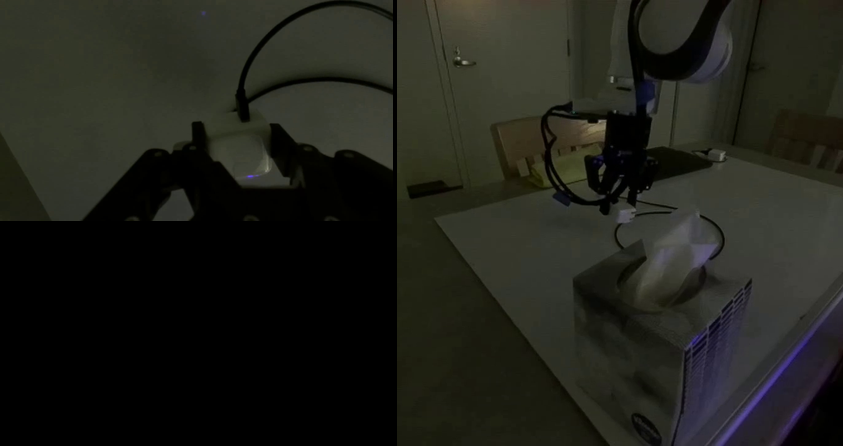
is the camera less than 4.6 in away from the spot at (378, 137)
=> no
Roughly how far is the spot at (318, 73) from the small white plug @ (240, 153) in the actual scene in inches? No need to be exact.
=> 4 in
Please estimate how far the spot at (378, 137) lies from the spot at (173, 130). (in inches) No need to be exact.
=> 7 in
Estimate how far from the lens the spot at (173, 130) is. (in inches) No need to be exact.
=> 9 in
Say the depth of the small white plug @ (240, 153). (in inches) No need to be exact.
=> 6 in
